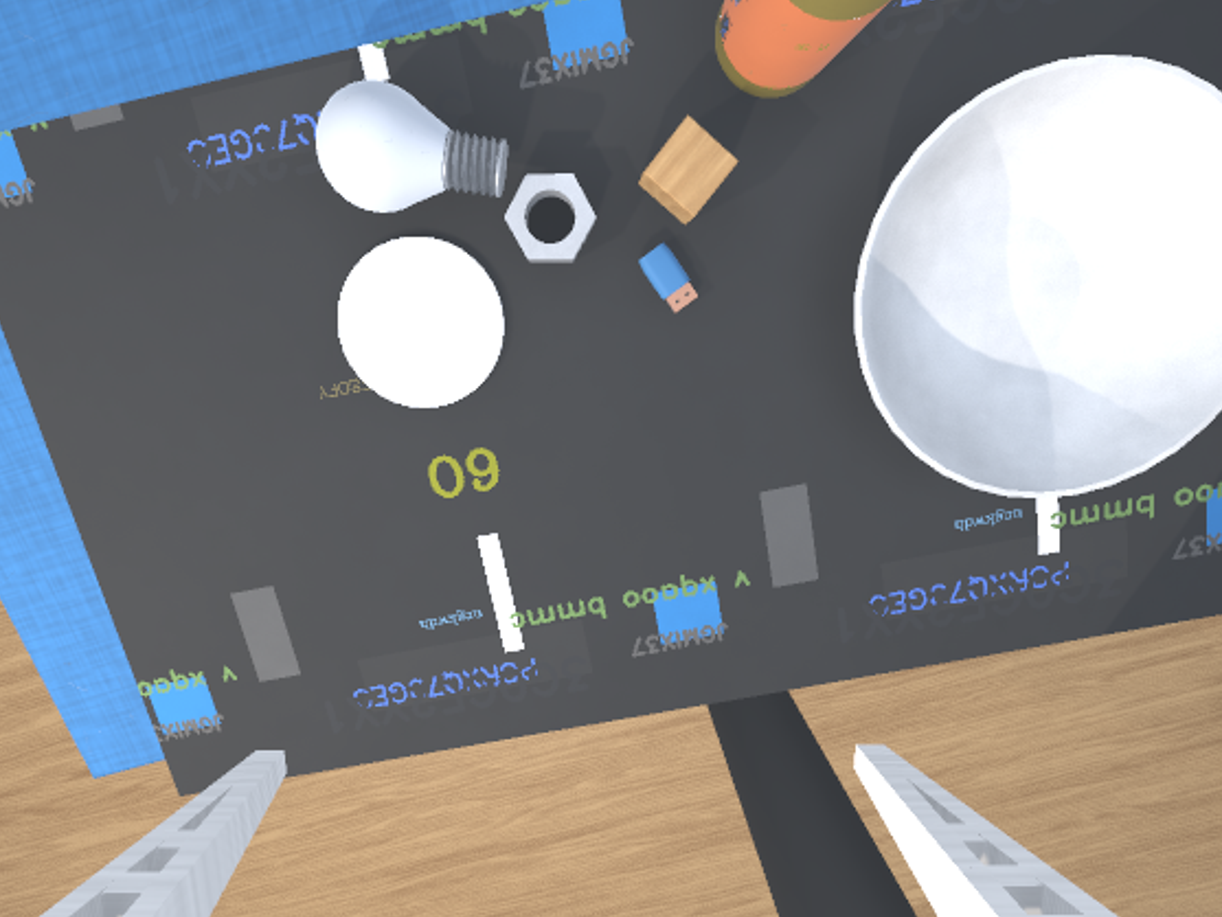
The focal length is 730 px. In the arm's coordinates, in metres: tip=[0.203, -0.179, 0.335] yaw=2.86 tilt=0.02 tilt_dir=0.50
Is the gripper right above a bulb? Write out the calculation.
Bulb: pixel (400, 150)
Going straight down, the gripper lands at: (573, 447)
Gap right in the picture ≈ -0.074 m
Gap up in the picture ≈ 0.140 m
Picture right, in the arm's axes = (cos(yaw), sin(yaw)) = (cos(2.86), sin(2.86)) = (-0.961, 0.278)
Picture up, in the arm's axes = (-sin(yaw), cos(yaw)) = (-0.278, -0.961)
Move = gap right × picture right + gap up × picture up = -0.074 × (-0.961, 0.278) + 0.140 × (-0.278, -0.961) = (0.032, -0.155) m
New position = tip + move = (0.203, -0.179) + (0.032, -0.155) = (0.235, -0.334) m
Distance to move = √(0.032² + (-0.155)²) = 0.158 m
Lined up (within 0.02 m)? 0.158 ≥ 0.02, so no
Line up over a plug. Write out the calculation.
Plug: pixel (668, 277)
Going straight down, the gripper lands at: (573, 447)
Gap right in the picture ≈ 0.048 m
Gap up in the picture ≈ 0.088 m
Picture right, in the arm's axes = (cos(yaw), sin(yaw)) = (cos(2.86), sin(2.86)) = (-0.961, 0.278)
Picture up, in the arm's axes = (-sin(yaw), cos(yaw)) = (-0.278, -0.961)
Move = gap right × picture right + gap up × picture up = 0.048 × (-0.961, 0.278) + 0.088 × (-0.278, -0.961) = (-0.071, -0.071) m
New position = tip + move = (0.203, -0.179) + (-0.071, -0.071) = (0.132, -0.250) m
Distance to move = √((-0.071)² + (-0.071)²) = 0.100 m
Lined up before the move (within 0.02 m)? 0.100 ≥ 0.02, so no
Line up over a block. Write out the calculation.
Block: pixel (687, 170)
Going straight down, the gripper lands at: (573, 447)
Gap right in the picture ≈ 0.054 m
Gap up in the picture ≈ 0.134 m
Picture right, in the arm's axes = (cos(yaw), sin(yaw)) = (cos(2.86), sin(2.86)) = (-0.961, 0.278)
Picture up, in the arm's axes = (-sin(yaw), cos(yaw)) = (-0.278, -0.961)
Move = gap right × picture right + gap up × picture up = 0.054 × (-0.961, 0.278) + 0.134 × (-0.278, -0.961) = (-0.089, -0.114) m
New position = tip + move = (0.203, -0.179) + (-0.089, -0.114) = (0.114, -0.293) m
Distance to move = √((-0.089)² + (-0.114)²) = 0.145 m
Lined up before the move (within 0.02 m)? 0.145 ≥ 0.02, so no
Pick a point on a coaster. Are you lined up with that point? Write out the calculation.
Coaster: pixel (420, 321)
Going straight down, the gripper lands at: (573, 447)
Gap right in the picture ≈ -0.080 m
Gap up in the picture ≈ 0.067 m
Picture right, in the arm's axes = (cos(yaw), sin(yaw)) = (cos(2.86), sin(2.86)) = (-0.961, 0.278)
Picture up, in the arm's axes = (-sin(yaw), cos(yaw)) = (-0.278, -0.961)
Move = gap right × picture right + gap up × picture up = -0.080 × (-0.961, 0.278) + 0.067 × (-0.278, -0.961) = (0.058, -0.087) m
New position = tip + move = (0.203, -0.179) + (0.058, -0.087) = (0.261, -0.266) m
Distance to move = √(0.058² + (-0.087)²) = 0.105 m
Lined up (within 0.02 m)? 0.105 ≥ 0.02, so no
